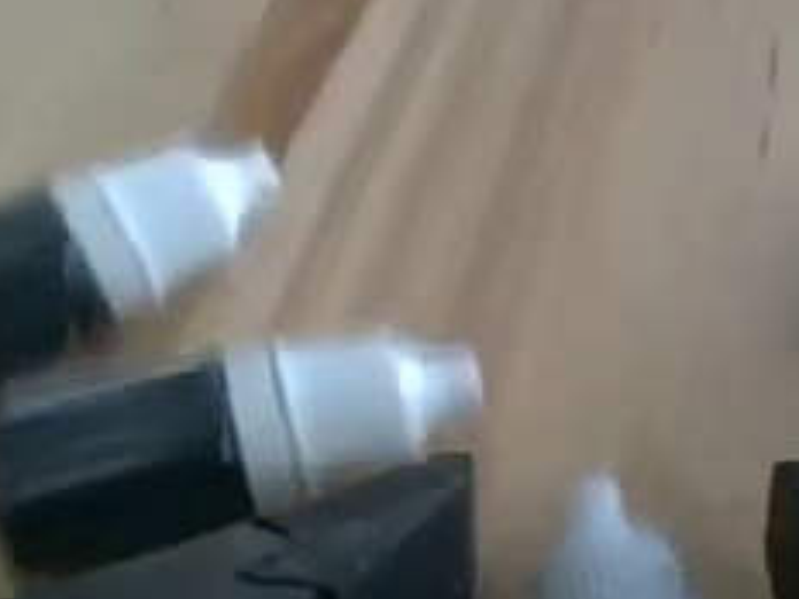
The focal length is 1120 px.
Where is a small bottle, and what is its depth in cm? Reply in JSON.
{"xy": [1, 290], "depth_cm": 12.3}
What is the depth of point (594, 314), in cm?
13.7
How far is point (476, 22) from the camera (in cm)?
17.4
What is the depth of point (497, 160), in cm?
15.4
